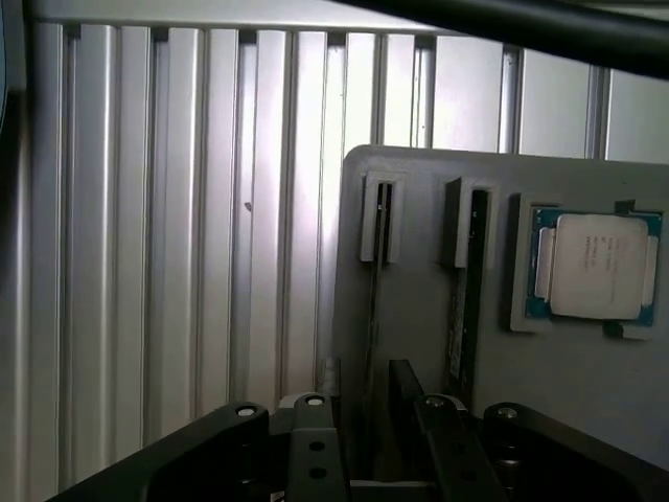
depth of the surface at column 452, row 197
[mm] 169 mm
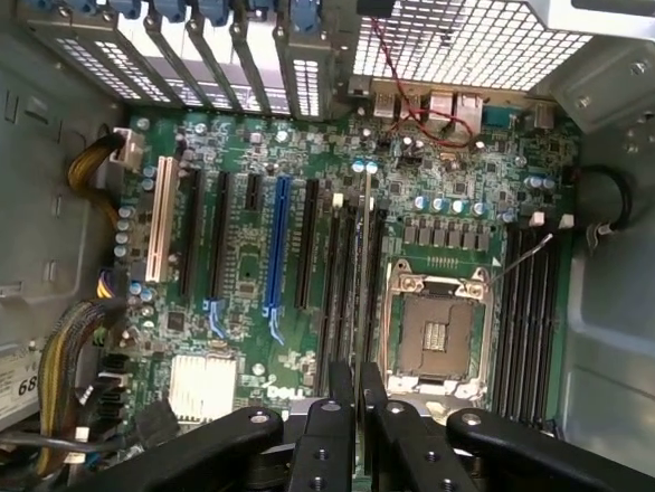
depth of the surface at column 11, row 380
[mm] 227 mm
